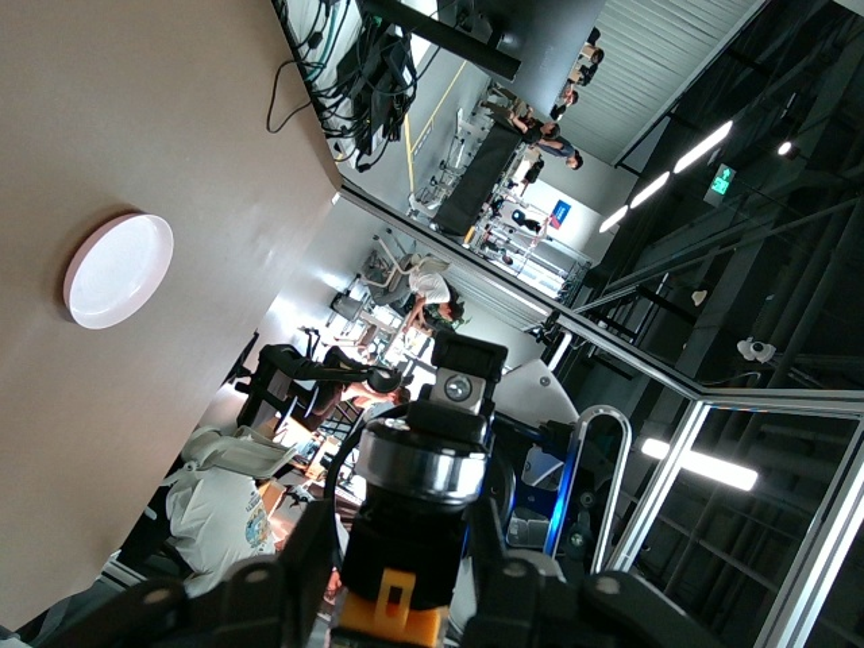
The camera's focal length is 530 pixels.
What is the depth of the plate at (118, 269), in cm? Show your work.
True size ≈ 18.7 cm
Edge pixels: (71, 315), (165, 222)
Apparent size = √((165 - 71)² + (315 - 222)²) = 132 px
Distance = focal length · true size / apparent size = 530 · 18.7 / 132 = 75.1 cm
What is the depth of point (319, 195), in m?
1.381
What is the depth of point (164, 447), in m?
1.311
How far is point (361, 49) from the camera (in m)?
1.074
